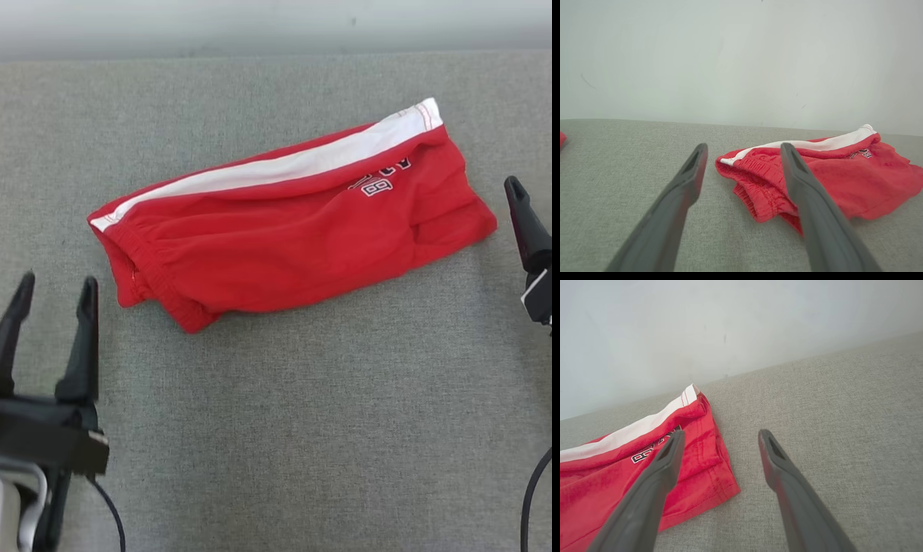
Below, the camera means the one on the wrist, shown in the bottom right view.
Under 30 centimetres from the camera, the spot at (561, 519)? (Y/N)
Y
How far does the camera sit from the spot at (877, 470)? Roughly is fine. Tell me briefly.
Around 13 centimetres.
From where this photo was taken, how far away is the garment at (599, 483)? Roughly is fine. Tell me briefly.
Maybe 17 centimetres.
Straight-line distance, the garment at (599, 483) to the spot at (624, 297)? Roughly is fine. Tell me briefly.
About 33 centimetres apart.
Compare the spot at (821, 332) with the spot at (715, 472): which one is closer to the camera? Tell me briefly.
The spot at (715, 472) is the nearer one.
